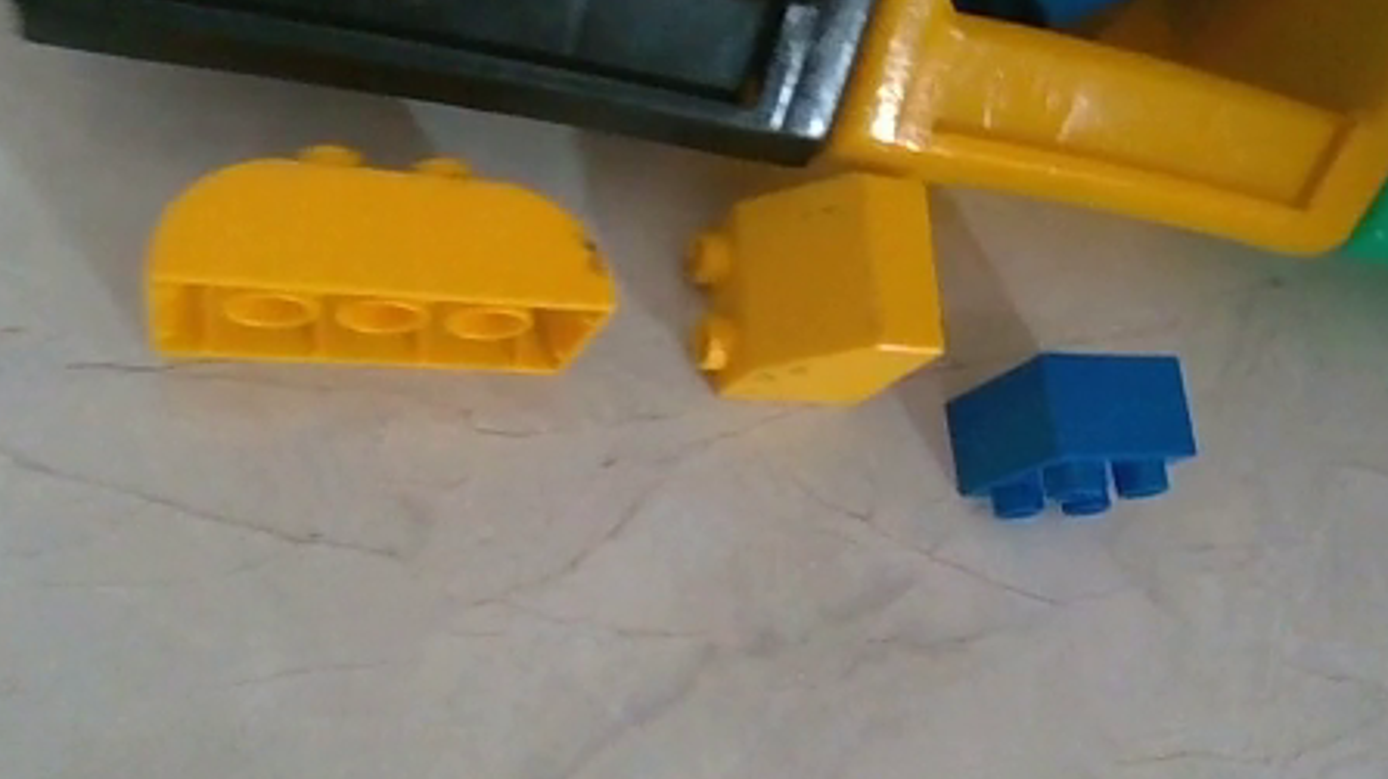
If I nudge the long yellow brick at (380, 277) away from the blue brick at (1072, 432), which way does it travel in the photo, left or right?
left

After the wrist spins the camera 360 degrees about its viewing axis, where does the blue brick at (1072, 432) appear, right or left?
right

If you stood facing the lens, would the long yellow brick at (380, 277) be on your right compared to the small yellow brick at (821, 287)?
yes

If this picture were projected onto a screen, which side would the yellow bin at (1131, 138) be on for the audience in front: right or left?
right

